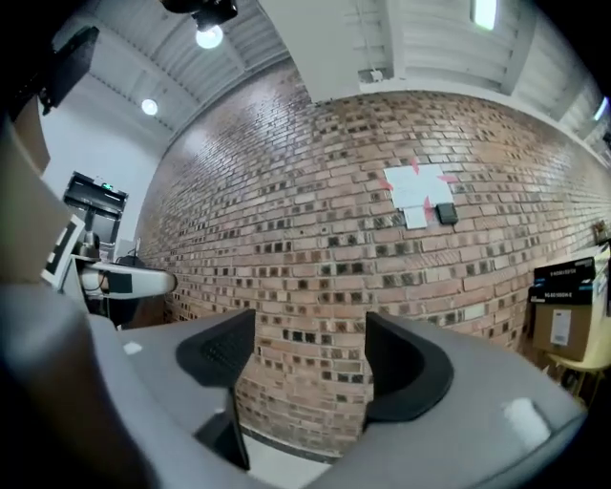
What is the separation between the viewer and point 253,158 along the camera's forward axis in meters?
0.984

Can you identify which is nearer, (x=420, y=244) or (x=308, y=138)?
(x=420, y=244)

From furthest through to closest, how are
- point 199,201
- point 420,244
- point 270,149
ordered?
1. point 199,201
2. point 270,149
3. point 420,244

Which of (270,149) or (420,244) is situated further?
(270,149)

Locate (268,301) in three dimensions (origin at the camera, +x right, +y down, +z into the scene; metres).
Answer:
(-0.193, 0.293, 0.681)

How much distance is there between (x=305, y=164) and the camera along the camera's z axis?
78.2cm

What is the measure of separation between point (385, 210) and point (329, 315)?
51.0 centimetres

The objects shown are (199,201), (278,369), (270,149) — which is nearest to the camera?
(278,369)

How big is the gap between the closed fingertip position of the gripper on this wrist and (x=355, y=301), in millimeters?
517

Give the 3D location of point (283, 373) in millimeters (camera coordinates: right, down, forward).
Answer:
(-121, 652, 566)

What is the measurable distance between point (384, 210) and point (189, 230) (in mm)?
1529

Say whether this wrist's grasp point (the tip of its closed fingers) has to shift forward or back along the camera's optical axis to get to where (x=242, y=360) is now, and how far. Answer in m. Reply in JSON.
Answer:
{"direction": "back", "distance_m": 0.037}

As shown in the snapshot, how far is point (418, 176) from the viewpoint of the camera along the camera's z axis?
1.787 ft

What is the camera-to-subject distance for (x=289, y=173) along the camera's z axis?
81.1 centimetres

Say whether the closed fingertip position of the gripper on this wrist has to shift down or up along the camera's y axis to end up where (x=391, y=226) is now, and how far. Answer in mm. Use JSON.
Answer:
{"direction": "up", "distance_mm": 120}

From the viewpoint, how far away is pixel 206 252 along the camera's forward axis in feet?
3.107

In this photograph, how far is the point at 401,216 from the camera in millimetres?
548

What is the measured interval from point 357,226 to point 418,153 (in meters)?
0.526

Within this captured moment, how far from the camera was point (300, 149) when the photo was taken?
2.710 feet

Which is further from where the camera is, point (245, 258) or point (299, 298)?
point (245, 258)

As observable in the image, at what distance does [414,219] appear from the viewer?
52.1 cm

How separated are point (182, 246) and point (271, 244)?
3.486ft

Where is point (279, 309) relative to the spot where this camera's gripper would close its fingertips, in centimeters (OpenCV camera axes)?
(-12.8, 27.0, 54.5)

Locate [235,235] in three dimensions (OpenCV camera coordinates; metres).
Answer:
(-0.458, -0.046, 0.863)

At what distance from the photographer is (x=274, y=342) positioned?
62.2 centimetres

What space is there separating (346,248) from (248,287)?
1.812 feet

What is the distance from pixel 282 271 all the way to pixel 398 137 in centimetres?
96.2
